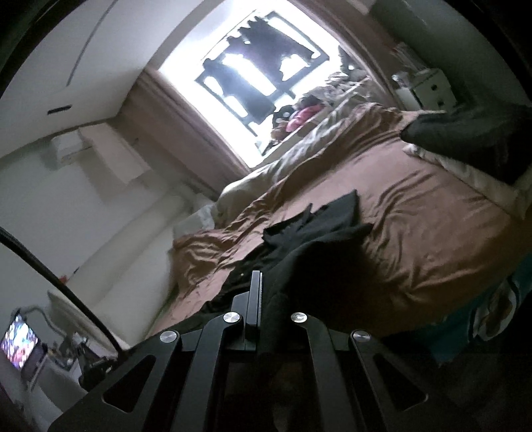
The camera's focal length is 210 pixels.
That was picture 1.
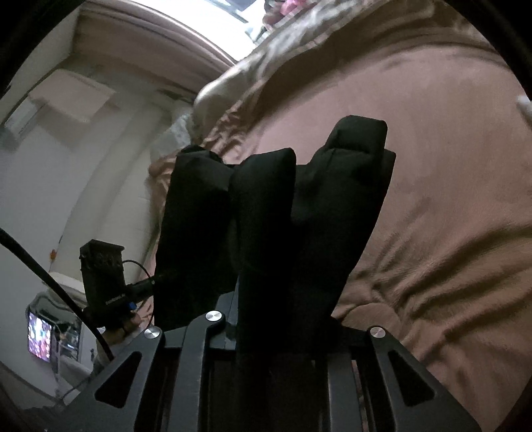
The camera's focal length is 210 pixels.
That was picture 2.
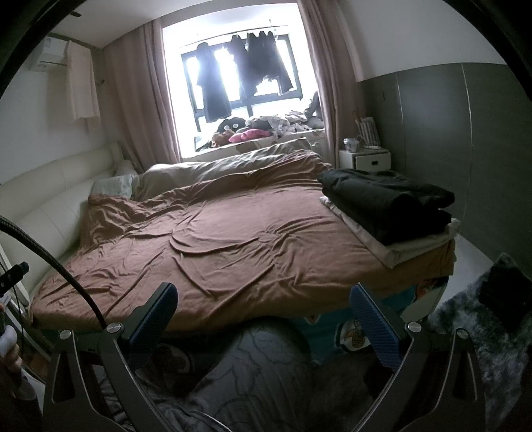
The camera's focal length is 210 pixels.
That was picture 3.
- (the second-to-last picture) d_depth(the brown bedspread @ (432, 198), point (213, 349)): 0.07 m
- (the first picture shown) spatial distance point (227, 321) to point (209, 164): 1.99 m
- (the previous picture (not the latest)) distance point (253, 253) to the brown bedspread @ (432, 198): 0.17 m
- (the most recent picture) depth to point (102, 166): 1.39 m
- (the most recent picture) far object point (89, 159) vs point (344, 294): point (89, 159)
